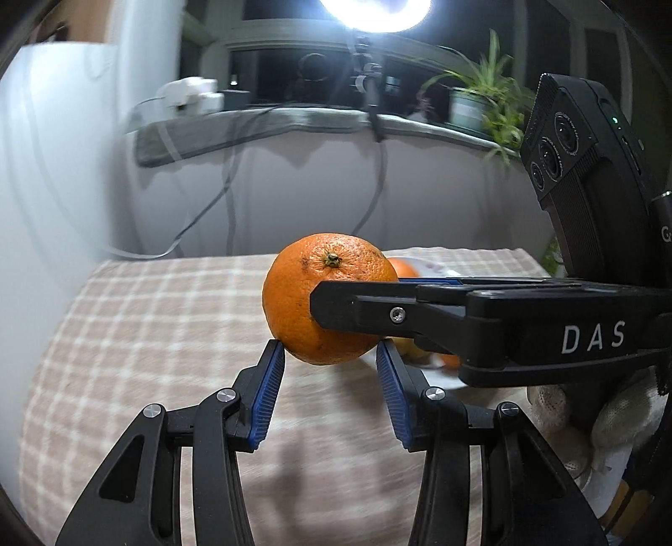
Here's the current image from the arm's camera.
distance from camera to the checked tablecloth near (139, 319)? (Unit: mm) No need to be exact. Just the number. 237
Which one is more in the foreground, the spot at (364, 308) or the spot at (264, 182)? spot at (364, 308)
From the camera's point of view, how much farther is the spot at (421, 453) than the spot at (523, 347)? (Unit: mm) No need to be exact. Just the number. 115
